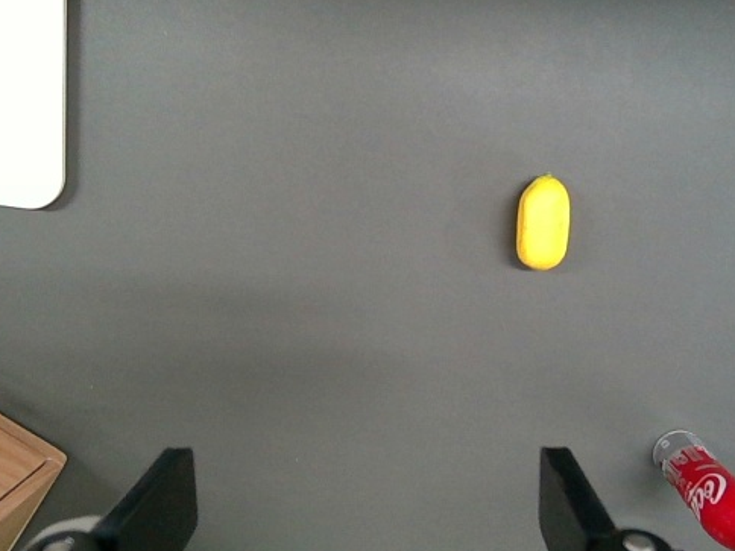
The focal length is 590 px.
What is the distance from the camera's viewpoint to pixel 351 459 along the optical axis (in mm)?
628

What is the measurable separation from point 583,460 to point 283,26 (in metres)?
0.532

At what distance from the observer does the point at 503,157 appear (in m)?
0.549

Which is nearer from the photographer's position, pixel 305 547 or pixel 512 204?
pixel 512 204

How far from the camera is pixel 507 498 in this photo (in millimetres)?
628

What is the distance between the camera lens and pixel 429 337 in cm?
59.3

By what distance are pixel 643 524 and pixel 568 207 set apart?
0.371 metres

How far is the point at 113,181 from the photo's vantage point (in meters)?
0.576

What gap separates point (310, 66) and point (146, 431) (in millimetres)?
413

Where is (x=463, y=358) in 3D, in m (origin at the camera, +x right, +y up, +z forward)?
(0.099, -0.085, 0.596)

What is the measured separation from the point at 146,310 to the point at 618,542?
573 mm

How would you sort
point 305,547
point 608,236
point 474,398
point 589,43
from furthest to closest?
1. point 305,547
2. point 474,398
3. point 608,236
4. point 589,43

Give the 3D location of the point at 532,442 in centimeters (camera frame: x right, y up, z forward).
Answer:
(17.4, -17.6, 61.3)

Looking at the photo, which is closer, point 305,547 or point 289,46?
point 289,46

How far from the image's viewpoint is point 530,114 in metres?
0.539

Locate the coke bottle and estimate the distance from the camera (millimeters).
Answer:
(709, 494), 507 millimeters

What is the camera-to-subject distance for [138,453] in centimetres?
63.9

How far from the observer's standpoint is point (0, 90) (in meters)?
0.562
